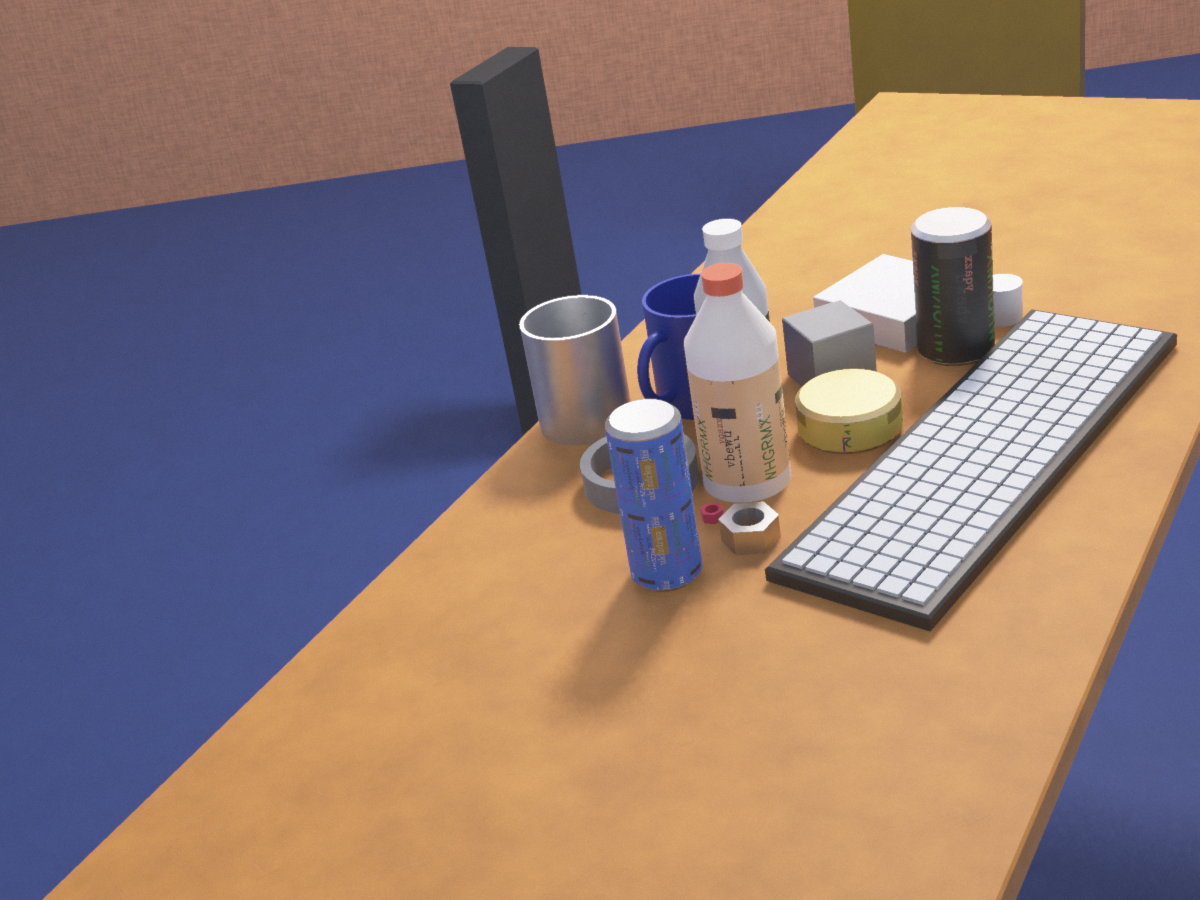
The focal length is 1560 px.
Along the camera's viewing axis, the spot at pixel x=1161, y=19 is 4.283 m out.
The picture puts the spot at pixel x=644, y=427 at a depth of 1.063 m.
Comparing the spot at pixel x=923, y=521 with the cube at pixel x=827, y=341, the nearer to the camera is the spot at pixel x=923, y=521.
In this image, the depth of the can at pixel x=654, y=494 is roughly 1.079 m.
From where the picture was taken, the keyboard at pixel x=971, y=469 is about 1.170 m away.
